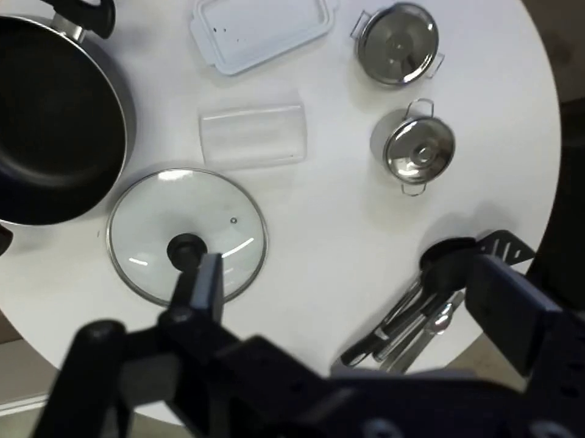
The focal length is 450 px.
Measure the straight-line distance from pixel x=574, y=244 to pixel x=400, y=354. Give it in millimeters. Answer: Roughly 574 mm
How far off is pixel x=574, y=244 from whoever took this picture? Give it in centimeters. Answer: Roughly 106.1 cm
